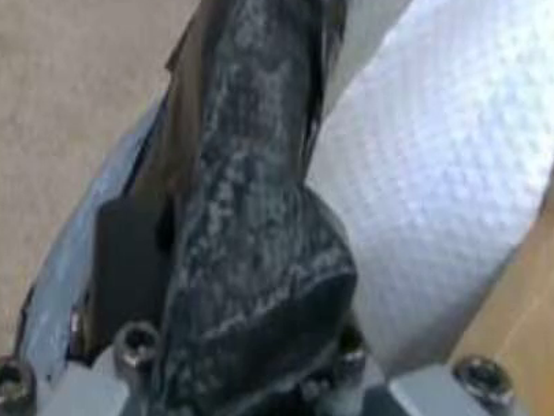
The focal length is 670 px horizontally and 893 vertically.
Operator: Now find how far the spot at column 408, row 7 is from the spot at column 144, row 65. Measure in m. Answer in JSON.
Robot: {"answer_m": 0.888}
Operator: How far is the spot at column 386, row 44 from me, looking through this camera (m)? Answer in JSON.
Robot: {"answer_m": 0.134}
Operator: How much distance separates the camera from the spot at column 408, row 7 (m)? Answer in JSON.
Robot: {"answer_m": 0.131}
Operator: Calculate the distance from the spot at column 383, row 147 to the spot at column 432, row 88. Measure in m. Answer in JSON.
Robot: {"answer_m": 0.013}
Operator: Let me know the depth of the spot at column 0, row 78. Measure in m. Answer in JSON.
Robot: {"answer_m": 0.789}
